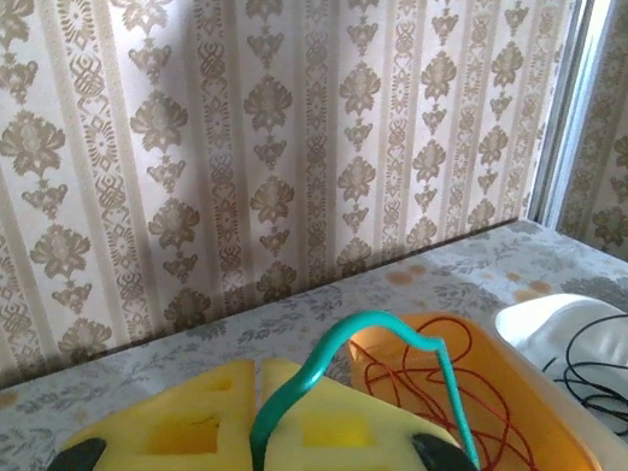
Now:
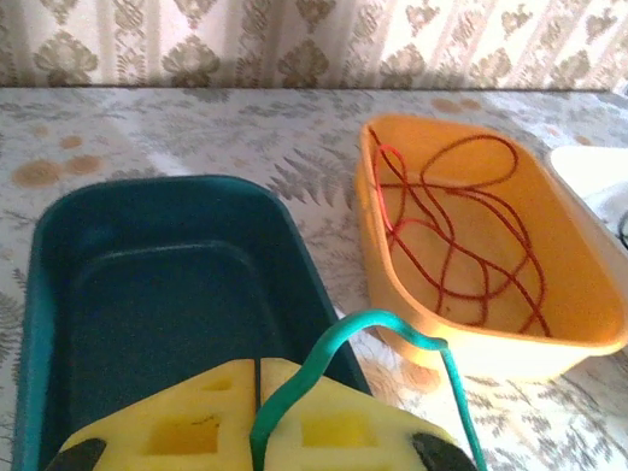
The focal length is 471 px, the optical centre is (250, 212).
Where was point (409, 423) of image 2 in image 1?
on the gripper
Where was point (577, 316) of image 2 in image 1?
[564, 470]
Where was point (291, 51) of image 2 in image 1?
[264, 273]
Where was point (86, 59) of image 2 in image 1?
[101, 332]
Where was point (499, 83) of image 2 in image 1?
[432, 241]
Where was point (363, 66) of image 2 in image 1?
[323, 265]
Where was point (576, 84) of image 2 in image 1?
[490, 222]
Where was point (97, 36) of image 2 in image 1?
[108, 313]
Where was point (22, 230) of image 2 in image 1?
out of view
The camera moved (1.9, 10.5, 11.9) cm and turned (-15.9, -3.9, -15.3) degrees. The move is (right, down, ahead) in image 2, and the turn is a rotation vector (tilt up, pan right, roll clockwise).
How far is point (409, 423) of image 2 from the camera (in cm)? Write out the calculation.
Match in image 1: it moves with the camera, so can't triangulate
Depth ≈ 6.6 cm
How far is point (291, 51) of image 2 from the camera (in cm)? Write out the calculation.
Match in image 1: (264, 273)
Lens distortion: small
Corrected for the turn = (264, 273) rotated by (15.9, 3.9, 15.3) degrees = (297, 149)
Shift in y = 149 − 51 = 98 px
Pixels from centre = 149 − 212 = -63 px
Depth = (focal length × move down − pixels from centre × move ahead) / shift = (471 × 10.5 − (-63) × 11.9) / 98 = (4945.5 − (-749.7)) / 98 = 5695.2 / 98 = 58.1 cm
